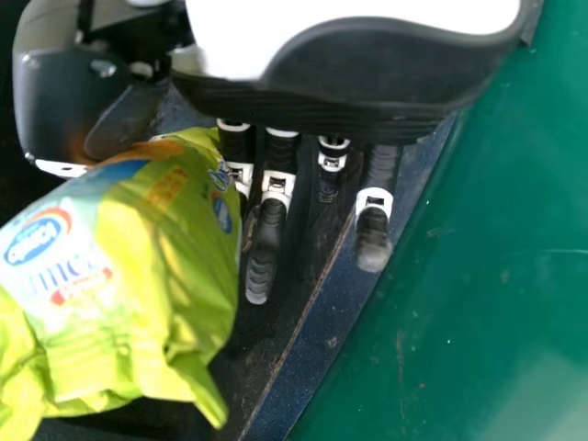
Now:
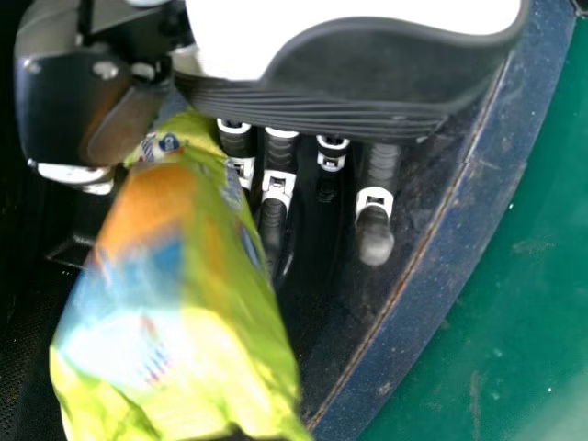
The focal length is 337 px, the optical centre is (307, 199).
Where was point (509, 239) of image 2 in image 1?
[423, 227]
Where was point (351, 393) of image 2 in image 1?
[304, 342]
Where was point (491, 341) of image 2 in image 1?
[411, 305]
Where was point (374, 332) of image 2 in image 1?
[316, 292]
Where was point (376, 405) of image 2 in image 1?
[328, 357]
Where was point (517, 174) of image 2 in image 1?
[423, 177]
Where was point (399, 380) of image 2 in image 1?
[344, 337]
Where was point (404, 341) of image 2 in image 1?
[341, 301]
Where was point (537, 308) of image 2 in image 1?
[441, 279]
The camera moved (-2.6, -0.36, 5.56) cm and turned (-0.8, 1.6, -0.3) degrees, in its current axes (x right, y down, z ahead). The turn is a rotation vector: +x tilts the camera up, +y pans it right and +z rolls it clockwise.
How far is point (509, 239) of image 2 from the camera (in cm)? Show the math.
Match in image 1: (423, 227)
Lens distortion: too large to triangulate
Depth by eye: about 12.6 cm
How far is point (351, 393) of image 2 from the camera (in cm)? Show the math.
Match in image 1: (304, 342)
Lens distortion: too large to triangulate
Depth by eye: about 12.9 cm
